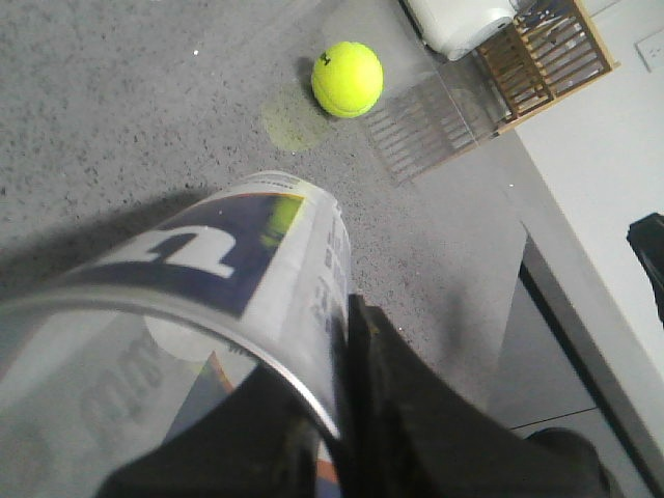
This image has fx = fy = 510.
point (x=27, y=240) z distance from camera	210 mm.
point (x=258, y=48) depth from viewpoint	443 mm.
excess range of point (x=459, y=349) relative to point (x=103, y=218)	254 mm.
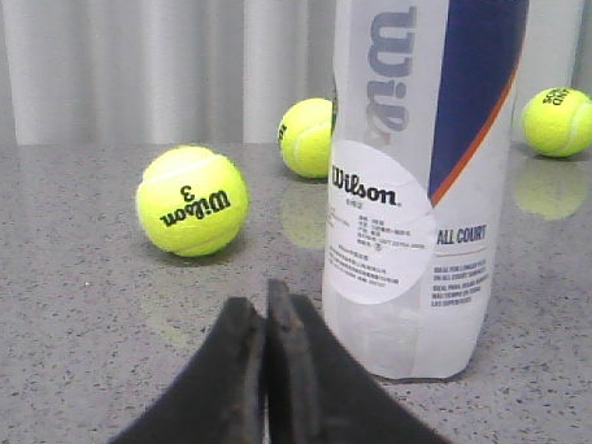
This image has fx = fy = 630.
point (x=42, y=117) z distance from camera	628 mm.
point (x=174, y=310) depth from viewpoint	333 mm.
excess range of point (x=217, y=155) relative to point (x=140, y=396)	121 mm.
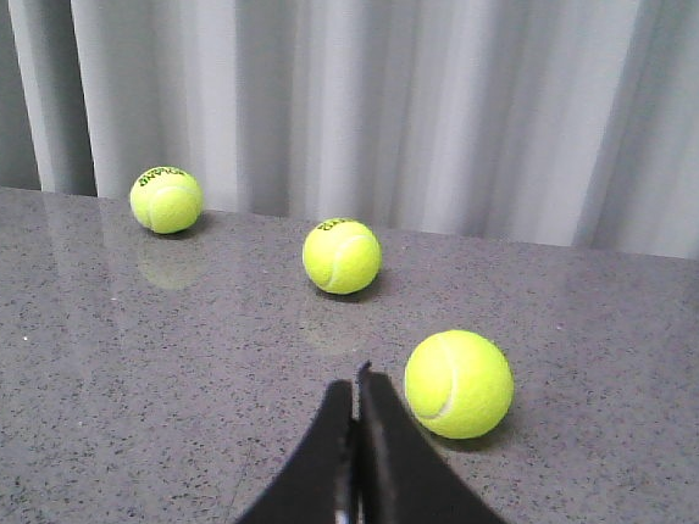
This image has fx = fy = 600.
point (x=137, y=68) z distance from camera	651 mm.
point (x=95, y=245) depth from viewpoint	581 mm.
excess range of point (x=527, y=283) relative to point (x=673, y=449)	183 mm.
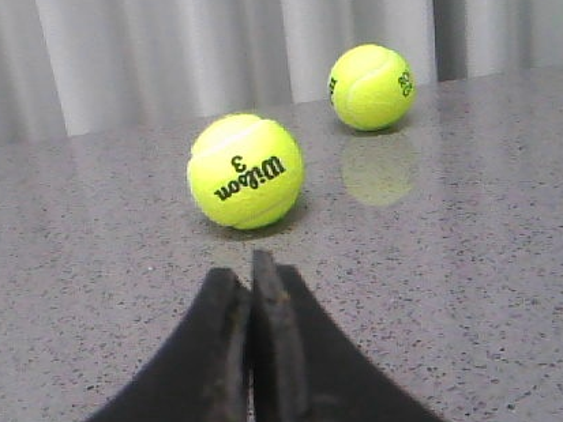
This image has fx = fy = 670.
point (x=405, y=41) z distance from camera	659 mm.
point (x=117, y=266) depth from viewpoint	378 mm.
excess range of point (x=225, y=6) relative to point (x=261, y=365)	526 mm.
